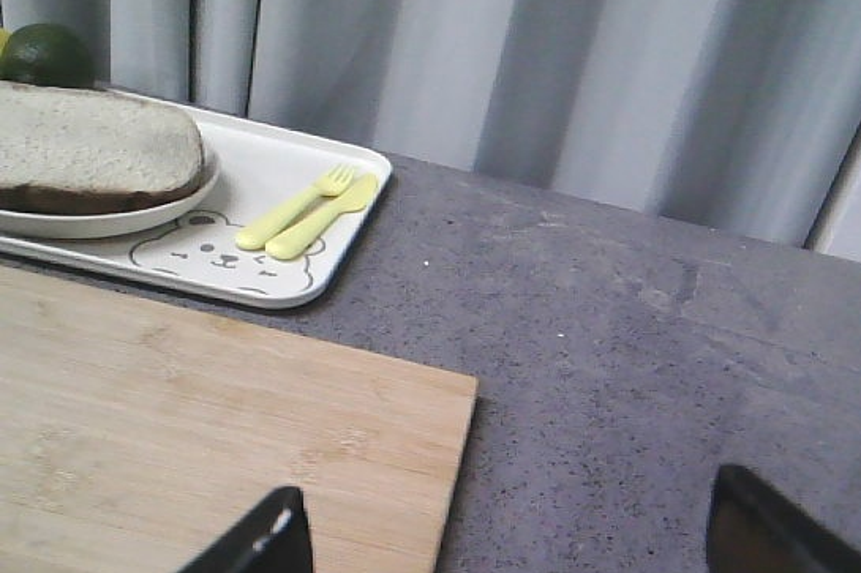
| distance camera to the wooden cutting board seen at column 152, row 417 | 0.364m |
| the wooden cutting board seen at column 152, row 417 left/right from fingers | left 0.166m |
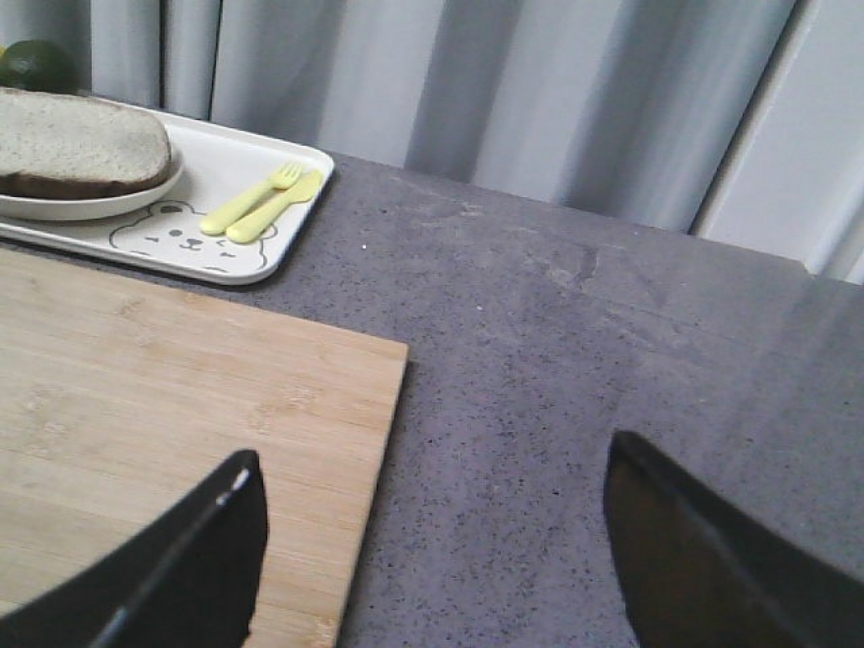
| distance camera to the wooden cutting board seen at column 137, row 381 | 0.362m |
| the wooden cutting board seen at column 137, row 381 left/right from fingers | left 0.162m |
